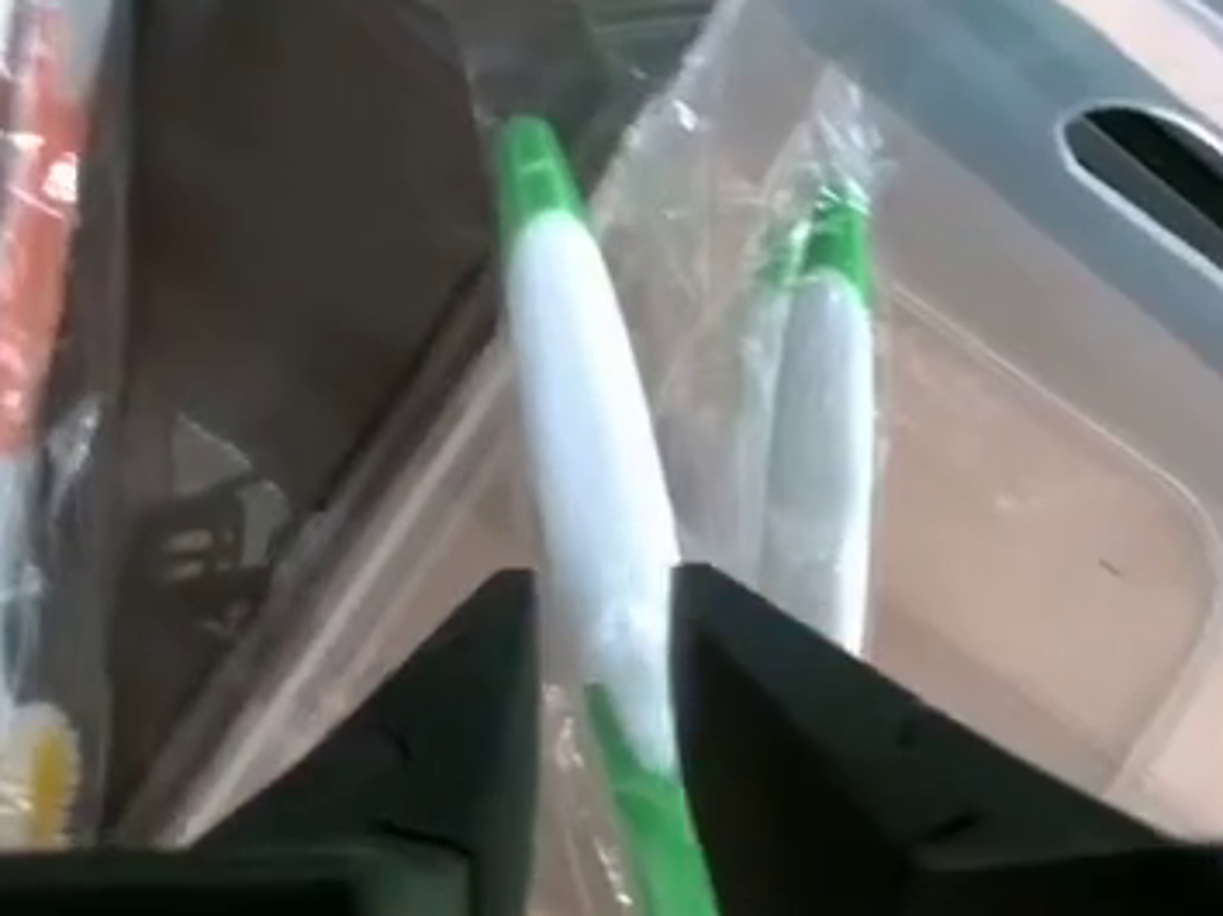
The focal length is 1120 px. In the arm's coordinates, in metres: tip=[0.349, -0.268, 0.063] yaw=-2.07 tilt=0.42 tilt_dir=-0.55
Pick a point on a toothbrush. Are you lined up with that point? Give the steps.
Toothbrush: at (585, 419)
Spot straight below the gripper: (600, 601)
Error right in the picture ≈ -0.002 m
Error up in the picture ≈ 0.020 m
Picture right, in the arm's axes = (cos(yaw), sin(yaw)) = (cos(-2.07), sin(-2.07)) = (-0.479, -0.878)
Picture up, in the arm's axes = (-sin(yaw), cos(yaw)) = (0.878, -0.479)
Move = error right × picture right + error up × picture up = -0.002 × (-0.479, -0.878) + 0.020 × (0.878, -0.479) = (0.019, -0.008) m
New position = tip + move = (0.349, -0.268) + (0.019, -0.008) = (0.368, -0.276) m
Length of the move = √(0.019² + (-0.008)²) = 0.021 m
Lined up (within 0.02 m)? 0.021 ≥ 0.02, so no
